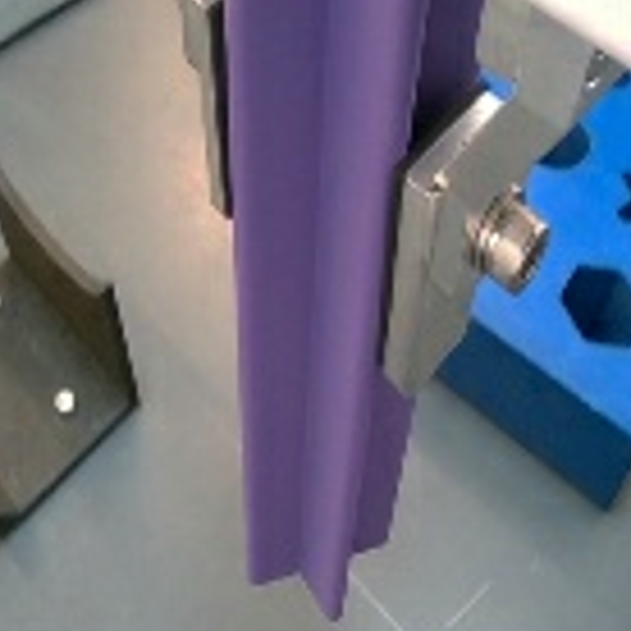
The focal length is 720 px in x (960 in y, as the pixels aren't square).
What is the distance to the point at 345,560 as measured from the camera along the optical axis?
0.567 feet

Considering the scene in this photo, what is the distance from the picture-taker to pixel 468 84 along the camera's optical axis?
12.1 cm

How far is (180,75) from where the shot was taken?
53.3cm

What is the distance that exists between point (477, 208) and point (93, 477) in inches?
11.95

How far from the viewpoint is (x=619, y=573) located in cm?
34.7

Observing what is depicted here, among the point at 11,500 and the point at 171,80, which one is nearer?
the point at 11,500

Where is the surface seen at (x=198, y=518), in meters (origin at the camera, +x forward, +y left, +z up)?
(0.357, 0.059, -0.078)

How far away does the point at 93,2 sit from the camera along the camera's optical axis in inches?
22.72

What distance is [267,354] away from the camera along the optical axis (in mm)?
148

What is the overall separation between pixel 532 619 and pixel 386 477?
7.82 inches

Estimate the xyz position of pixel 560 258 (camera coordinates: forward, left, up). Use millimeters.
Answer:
(381, -128, 22)

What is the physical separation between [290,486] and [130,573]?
199mm

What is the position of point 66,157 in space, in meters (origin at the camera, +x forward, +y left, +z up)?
(0.487, 0.169, 0.080)

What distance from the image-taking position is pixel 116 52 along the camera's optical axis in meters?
0.545

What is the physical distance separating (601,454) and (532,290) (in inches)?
2.76

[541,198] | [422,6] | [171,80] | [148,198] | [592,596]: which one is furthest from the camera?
[171,80]

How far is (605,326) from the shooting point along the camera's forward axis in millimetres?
396

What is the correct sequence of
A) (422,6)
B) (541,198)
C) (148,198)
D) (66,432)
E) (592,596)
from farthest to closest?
(148,198), (541,198), (66,432), (592,596), (422,6)

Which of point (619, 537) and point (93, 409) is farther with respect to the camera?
point (93, 409)

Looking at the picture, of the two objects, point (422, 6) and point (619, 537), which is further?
point (619, 537)

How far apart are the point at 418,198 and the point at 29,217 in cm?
31.4

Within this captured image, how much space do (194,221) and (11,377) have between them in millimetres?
134

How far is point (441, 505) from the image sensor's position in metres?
0.363
